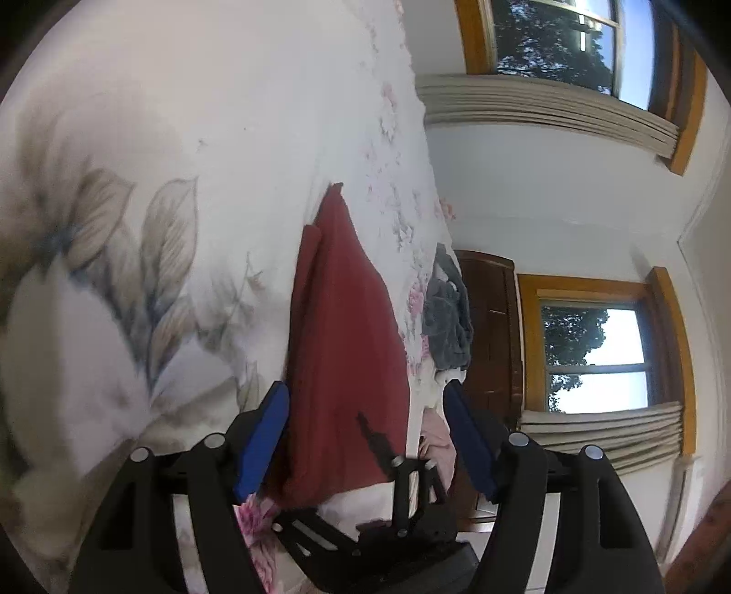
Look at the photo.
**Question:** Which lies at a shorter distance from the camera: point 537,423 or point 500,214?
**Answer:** Looks like point 537,423.

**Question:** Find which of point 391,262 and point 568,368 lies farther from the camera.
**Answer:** Farther: point 568,368

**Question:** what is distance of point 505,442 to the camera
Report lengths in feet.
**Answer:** I'd say 0.2 feet.

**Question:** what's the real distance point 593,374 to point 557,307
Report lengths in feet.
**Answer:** Best guess: 1.9 feet.

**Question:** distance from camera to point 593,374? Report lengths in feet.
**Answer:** Estimated at 4.8 feet.

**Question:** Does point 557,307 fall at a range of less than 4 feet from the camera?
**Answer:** nope

